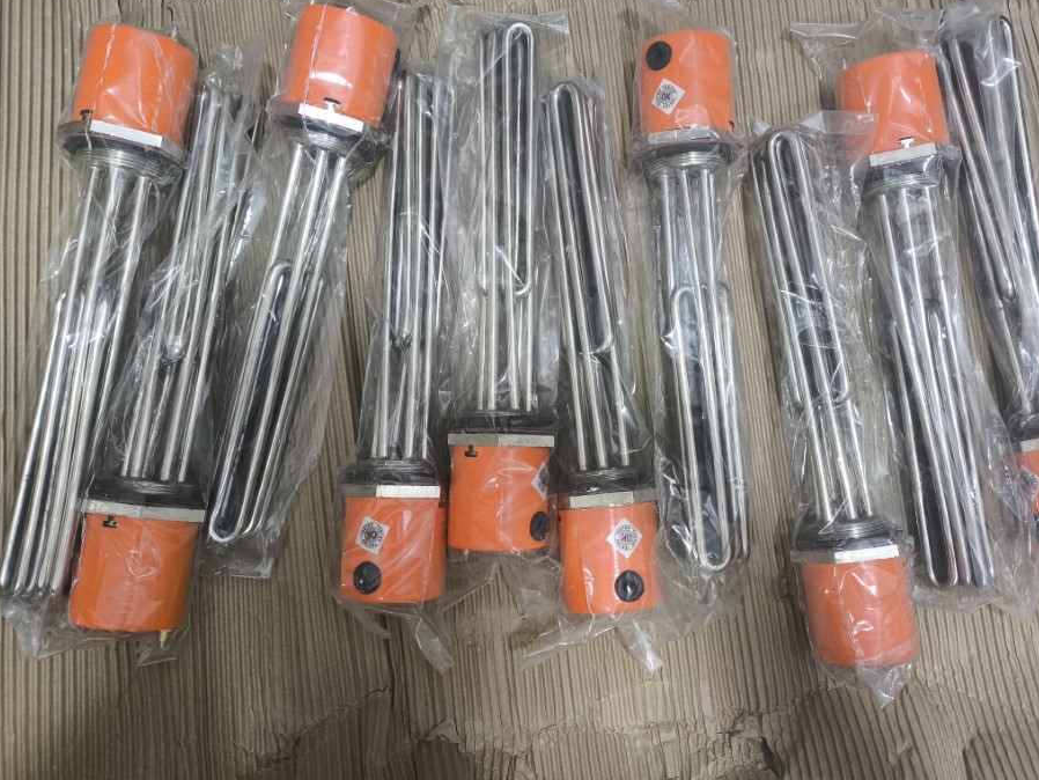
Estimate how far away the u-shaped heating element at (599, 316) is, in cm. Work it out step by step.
Endpoints: (586, 81), (612, 618)
Real size ~ 37.5 cm
Size in the image = sqrt((612 - 586)**2 + (618 - 81)**2) = 538 px
Focal length ~ 850 px
Depth = focal length * real size / size in the image = 850 * 37.5 / 538 = 59.2 cm
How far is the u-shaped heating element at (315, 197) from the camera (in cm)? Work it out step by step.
Endpoints: (335, 6), (255, 534)
Real size ~ 37.6 cm
Size in the image = sqrt((335 - 255)**2 + (534 - 6)**2) = 534 px
Depth = focal length * real size / size in the image = 850 * 37.6 / 534 = 59.9 cm
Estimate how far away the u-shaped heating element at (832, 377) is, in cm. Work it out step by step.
Endpoints: (804, 126), (877, 693)
Real size ~ 40.3 cm
Size in the image = sqrt((877 - 804)**2 + (693 - 126)**2) = 572 px
Depth = focal length * real size / size in the image = 850 * 40.3 / 572 = 59.9 cm
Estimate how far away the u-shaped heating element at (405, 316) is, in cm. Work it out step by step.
Endpoints: (402, 76), (402, 605)
Real size ~ 37.0 cm
Size in the image = 605 - 76 = 529 px
Depth = focal length * real size / size in the image = 850 * 37.0 / 529 = 59.5 cm
